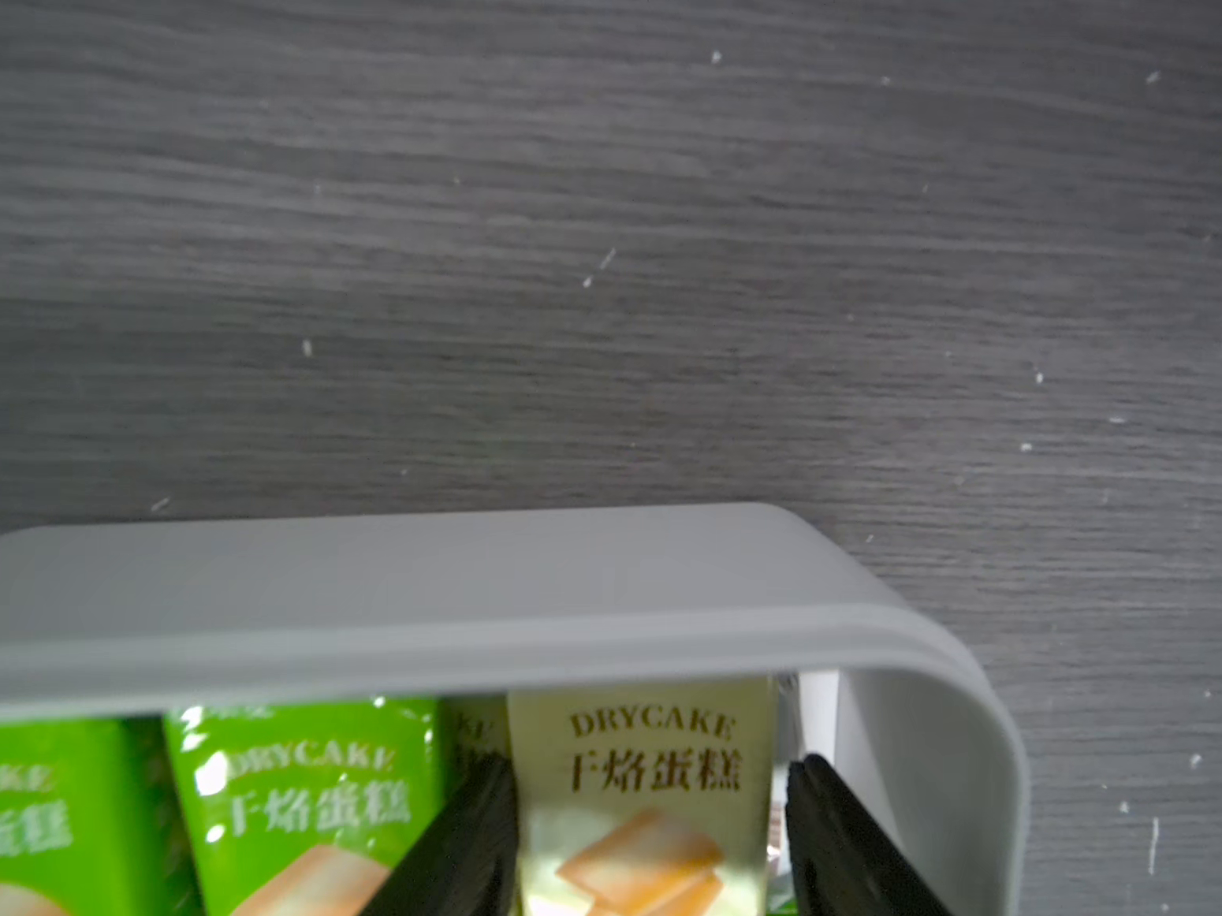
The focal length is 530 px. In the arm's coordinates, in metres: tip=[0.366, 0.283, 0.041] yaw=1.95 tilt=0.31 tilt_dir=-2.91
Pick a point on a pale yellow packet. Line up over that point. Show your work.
Pale yellow packet: pixel (640, 763)
Where the gripper would land: (673, 777)
Error right in the image ≈ -0.005 m
Error up in the image ≈ 0.012 m
Image right, in the arm's axes = (cos(yaw), sin(yaw)) = (cos(1.95), sin(1.95)) = (-0.370, 0.929)
Image up, in the arm's axes = (-sin(yaw), cos(yaw)) = (-0.929, -0.370)
Move = error right × image right + error up × image up = -0.005 × (-0.370, 0.929) + 0.012 × (-0.929, -0.370) = (-0.009, -0.009) m
New position = tip + move = (0.366, 0.283) + (-0.009, -0.009) = (0.357, 0.274) m
Length of the move = √((-0.009)² + (-0.009)²) = 0.013 m
Already lined up (within 0.02 m)? 0.013 < 0.02, so yes
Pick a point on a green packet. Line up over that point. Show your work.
Green packet: pixel (314, 790)
Where the gripper would land: (673, 777)
Error right in the image ≈ -0.057 m
Error up in the image ≈ 0.006 m, ignoring height (the point only appears below the landing spot because of the viewpoint)
Image right, in the arm's axes = (cos(yaw), sin(yaw)) = (cos(1.95), sin(1.95)) = (-0.370, 0.929)
Image up, in the arm's axes = (-sin(yaw), cos(yaw)) = (-0.929, -0.370)
Move = error right × image right + error up × image up = -0.057 × (-0.370, 0.929) + 0.006 × (-0.929, -0.370) = (0.016, -0.055) m
New position = tip + move = (0.366, 0.283) + (0.016, -0.055) = (0.382, 0.228) m
Length of the move = √(0.016² + (-0.055)²) = 0.057 m
Already lined up (within 0.02 m)? 0.057 ≥ 0.02, so no
